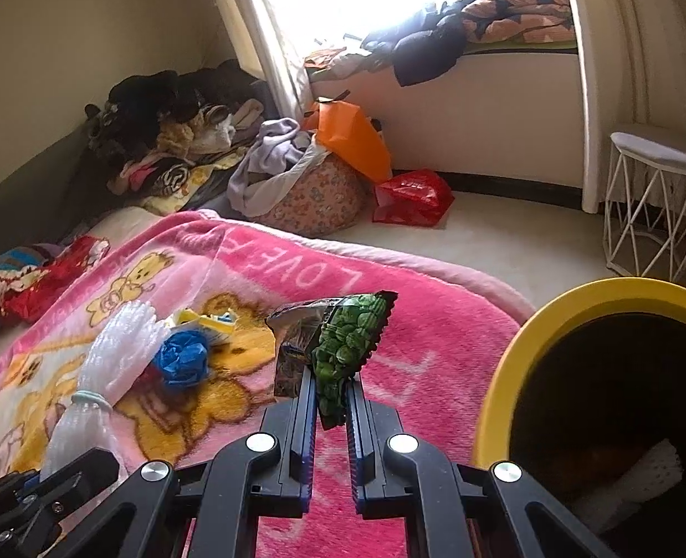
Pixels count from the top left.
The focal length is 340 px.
Question: At what distance from the camera does the green snack wrapper appear? [cm] Return JSON.
Answer: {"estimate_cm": 11.0}

Question: Find a yellow-rimmed bin. Give the pixel, then the depth in cm. Return JSON.
Answer: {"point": [504, 366], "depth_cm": 17.8}

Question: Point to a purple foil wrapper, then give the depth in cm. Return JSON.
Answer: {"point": null, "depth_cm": null}

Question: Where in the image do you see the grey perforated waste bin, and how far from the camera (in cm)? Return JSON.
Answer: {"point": null, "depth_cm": null}

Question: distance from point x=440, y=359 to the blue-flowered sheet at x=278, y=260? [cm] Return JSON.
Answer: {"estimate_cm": null}

Question: Camera-to-point x=419, y=321 range? [cm] Return JSON.
Answer: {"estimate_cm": 27.8}

